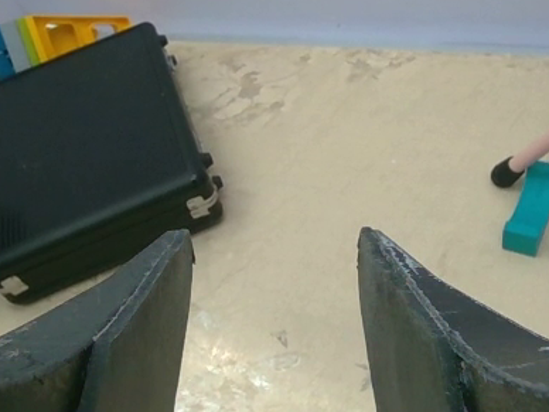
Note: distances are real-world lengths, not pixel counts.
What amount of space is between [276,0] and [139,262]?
2.137 ft

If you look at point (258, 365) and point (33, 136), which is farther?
point (33, 136)

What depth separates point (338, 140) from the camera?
1.940 ft

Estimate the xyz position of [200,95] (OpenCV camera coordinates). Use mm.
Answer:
(-85, -127, 697)

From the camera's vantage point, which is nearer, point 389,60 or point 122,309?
point 122,309

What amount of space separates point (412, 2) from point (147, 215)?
36.6cm

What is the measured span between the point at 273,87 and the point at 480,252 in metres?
0.304

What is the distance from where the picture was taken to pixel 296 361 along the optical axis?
1.488 ft

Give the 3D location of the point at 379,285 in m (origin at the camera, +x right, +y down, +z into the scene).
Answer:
(0.020, 0.015, 0.120)

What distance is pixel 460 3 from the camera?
0.630m

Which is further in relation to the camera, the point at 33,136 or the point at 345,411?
the point at 33,136

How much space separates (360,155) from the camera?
1.880 ft

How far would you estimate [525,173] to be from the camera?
1.653ft

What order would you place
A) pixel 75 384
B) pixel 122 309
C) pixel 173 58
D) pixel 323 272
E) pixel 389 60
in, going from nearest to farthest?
pixel 75 384, pixel 122 309, pixel 323 272, pixel 389 60, pixel 173 58

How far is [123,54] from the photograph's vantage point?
0.674 m

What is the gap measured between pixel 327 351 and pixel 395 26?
15.37 inches

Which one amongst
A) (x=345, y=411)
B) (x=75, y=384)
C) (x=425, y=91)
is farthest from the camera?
(x=425, y=91)

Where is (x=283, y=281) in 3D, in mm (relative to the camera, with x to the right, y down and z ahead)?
(7, 60, 503)

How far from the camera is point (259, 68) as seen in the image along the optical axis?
703 millimetres

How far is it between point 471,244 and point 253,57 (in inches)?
14.27

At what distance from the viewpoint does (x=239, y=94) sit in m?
0.679

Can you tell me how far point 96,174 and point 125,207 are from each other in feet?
0.192

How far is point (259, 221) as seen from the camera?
1.807 ft
